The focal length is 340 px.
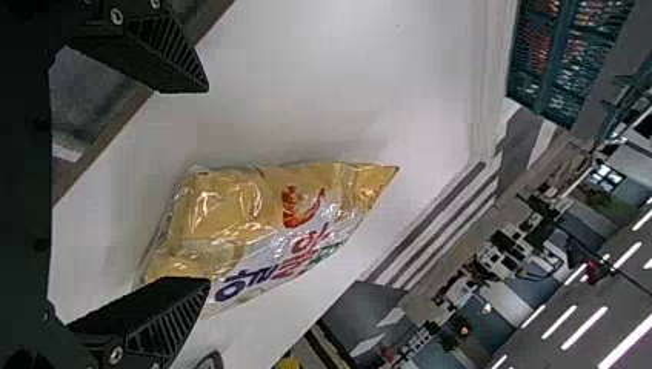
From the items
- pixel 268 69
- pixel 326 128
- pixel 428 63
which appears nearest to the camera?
pixel 268 69

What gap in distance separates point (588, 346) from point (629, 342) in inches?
49.90

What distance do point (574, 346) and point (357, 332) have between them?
4389 mm

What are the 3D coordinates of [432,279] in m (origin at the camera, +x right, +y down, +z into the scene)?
(2.017, 1.910, 6.621)

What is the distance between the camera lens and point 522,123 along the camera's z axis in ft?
12.357

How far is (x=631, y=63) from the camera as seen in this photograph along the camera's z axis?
328 mm

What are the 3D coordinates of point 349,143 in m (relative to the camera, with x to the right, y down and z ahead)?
(0.021, -0.045, 0.381)

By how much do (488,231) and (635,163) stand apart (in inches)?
370.77

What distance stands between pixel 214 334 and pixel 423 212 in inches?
128.22

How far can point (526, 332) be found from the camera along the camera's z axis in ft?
34.445

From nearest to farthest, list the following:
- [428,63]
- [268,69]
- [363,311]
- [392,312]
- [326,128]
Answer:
[268,69]
[326,128]
[428,63]
[363,311]
[392,312]

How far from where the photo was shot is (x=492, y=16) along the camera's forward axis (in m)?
0.358

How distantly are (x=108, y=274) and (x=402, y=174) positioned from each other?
401 millimetres

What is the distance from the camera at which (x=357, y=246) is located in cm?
60.6

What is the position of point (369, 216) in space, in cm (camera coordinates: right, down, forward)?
(6.4, 5.4, 55.2)

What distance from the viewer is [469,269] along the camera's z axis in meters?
8.826

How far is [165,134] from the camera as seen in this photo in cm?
22.9

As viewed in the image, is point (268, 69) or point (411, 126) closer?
point (268, 69)

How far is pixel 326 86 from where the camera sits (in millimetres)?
298

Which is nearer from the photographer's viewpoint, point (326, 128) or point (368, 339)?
point (326, 128)

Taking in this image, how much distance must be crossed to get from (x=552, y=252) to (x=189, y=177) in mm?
12412

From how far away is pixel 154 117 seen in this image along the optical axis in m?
0.217

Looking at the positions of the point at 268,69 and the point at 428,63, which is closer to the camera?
the point at 268,69
